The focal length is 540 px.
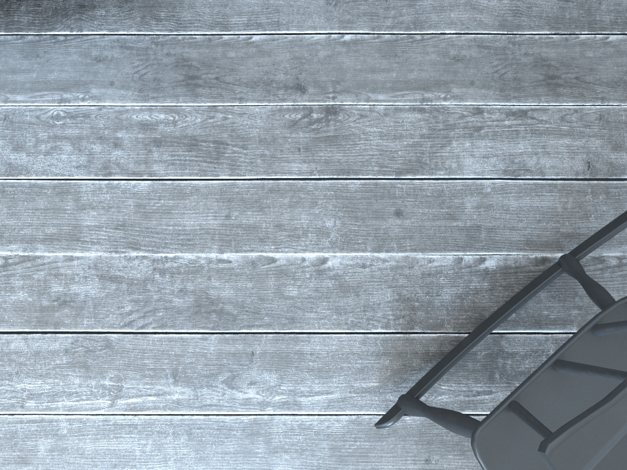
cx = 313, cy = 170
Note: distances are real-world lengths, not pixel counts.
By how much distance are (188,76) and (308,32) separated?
0.30 m

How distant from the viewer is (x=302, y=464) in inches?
45.8

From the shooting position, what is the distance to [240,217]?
1226 mm

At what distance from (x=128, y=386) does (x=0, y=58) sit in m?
0.81

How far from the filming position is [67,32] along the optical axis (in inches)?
50.3

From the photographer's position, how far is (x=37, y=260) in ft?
3.99

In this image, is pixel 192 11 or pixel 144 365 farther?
pixel 192 11

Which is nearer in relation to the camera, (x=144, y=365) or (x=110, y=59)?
(x=144, y=365)

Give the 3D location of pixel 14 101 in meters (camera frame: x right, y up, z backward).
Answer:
(-0.70, 0.16, -1.26)

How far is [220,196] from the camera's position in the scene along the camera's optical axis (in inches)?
48.6

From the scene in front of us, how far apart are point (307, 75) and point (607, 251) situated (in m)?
0.79

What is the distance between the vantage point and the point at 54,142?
49.1 inches

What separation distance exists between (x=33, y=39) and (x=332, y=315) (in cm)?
95

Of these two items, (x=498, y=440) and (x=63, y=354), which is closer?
(x=498, y=440)

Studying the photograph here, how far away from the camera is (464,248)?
4.00 feet

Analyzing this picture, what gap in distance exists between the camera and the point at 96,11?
1.28 meters

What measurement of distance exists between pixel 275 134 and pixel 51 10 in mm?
617

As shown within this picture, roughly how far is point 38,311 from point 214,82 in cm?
65

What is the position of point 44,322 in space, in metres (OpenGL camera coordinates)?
(-0.60, -0.34, -1.20)

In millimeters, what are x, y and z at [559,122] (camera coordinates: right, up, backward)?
(571, 112, -1252)

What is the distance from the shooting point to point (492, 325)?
1160 millimetres
